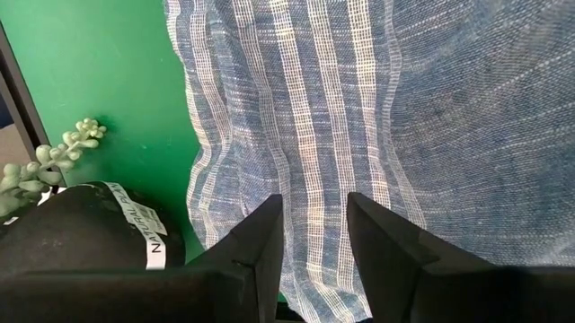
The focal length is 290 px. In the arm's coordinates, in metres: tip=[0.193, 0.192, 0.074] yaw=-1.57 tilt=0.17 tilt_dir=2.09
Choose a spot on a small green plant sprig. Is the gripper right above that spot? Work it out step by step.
Small green plant sprig: at (54, 153)
Where the gripper would land: (321, 158)
Gap right in the picture ~ -0.159 m
Gap up in the picture ~ -0.007 m
Picture right, in the arm's axes = (cos(yaw), sin(yaw)) = (cos(-1.57), sin(-1.57)) = (0.001, -1.000)
Picture up, in the arm's axes = (-sin(yaw), cos(yaw)) = (1.000, 0.001)
Move = gap right * picture right + gap up * picture up = -0.159 * (0.001, -1.000) + (-0.007) * (1.000, 0.001) = (-0.007, 0.159) m
Target = tip + move = (0.193, 0.192) + (-0.007, 0.159) = (0.186, 0.351) m
Distance to move = sqrt((-0.007)**2 + 0.159**2) = 0.159 m
Lined up (within 0.02 m)? 0.159 >= 0.02, so no
